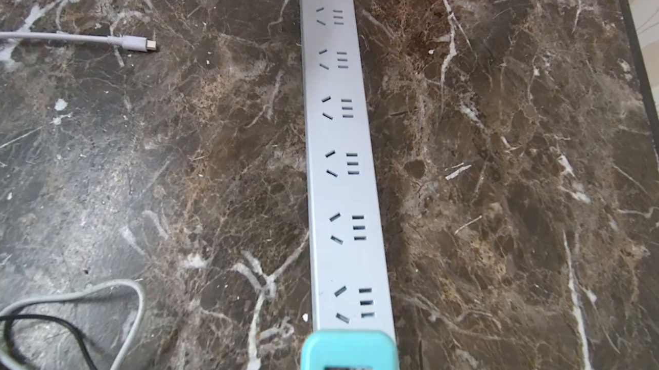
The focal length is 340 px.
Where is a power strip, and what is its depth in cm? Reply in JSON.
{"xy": [350, 281], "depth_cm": 19.5}
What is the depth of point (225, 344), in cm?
20.1
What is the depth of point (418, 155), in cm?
27.3
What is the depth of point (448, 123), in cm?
29.0
